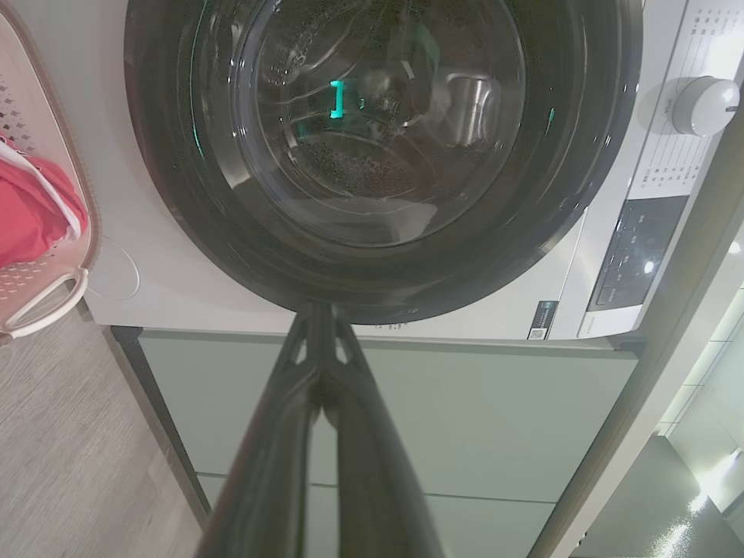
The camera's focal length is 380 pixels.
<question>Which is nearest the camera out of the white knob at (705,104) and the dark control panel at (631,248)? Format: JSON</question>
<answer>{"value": "white knob"}</answer>
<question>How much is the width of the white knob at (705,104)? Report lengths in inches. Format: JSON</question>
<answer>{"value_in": 2.5}</answer>
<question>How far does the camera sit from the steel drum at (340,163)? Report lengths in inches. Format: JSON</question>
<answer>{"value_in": 18.5}</answer>
